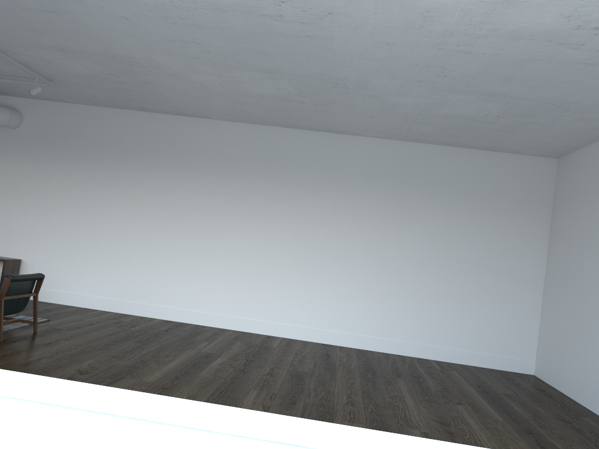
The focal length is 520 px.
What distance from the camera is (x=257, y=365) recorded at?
19.4 ft

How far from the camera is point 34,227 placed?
27.4 ft

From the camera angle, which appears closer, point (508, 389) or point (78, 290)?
point (508, 389)

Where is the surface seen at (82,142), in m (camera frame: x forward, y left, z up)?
(8.37, 3.51, 1.33)

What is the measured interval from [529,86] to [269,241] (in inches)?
171

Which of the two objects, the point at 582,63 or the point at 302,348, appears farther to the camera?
the point at 302,348

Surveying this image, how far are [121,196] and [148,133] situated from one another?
1091mm

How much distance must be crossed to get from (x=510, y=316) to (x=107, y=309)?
6151 mm

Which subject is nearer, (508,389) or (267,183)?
(508,389)

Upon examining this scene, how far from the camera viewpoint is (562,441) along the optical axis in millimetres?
4587

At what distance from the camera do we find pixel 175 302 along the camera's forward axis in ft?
26.6

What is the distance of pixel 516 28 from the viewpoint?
389 cm

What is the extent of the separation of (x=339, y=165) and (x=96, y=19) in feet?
13.8

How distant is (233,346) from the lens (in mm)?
6730

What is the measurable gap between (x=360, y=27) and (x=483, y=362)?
5475 mm

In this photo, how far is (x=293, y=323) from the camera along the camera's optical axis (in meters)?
7.93

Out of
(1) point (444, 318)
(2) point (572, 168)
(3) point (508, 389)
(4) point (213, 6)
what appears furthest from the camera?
(1) point (444, 318)

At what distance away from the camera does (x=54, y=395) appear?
229 cm

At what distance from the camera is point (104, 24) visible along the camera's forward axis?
4879mm

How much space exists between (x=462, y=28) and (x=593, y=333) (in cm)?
407

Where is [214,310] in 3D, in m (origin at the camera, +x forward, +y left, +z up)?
(8.03, 1.32, -1.34)

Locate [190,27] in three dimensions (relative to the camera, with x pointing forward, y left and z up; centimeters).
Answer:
(469, 98, 178)

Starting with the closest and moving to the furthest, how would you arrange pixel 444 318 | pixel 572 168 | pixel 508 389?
pixel 508 389, pixel 572 168, pixel 444 318
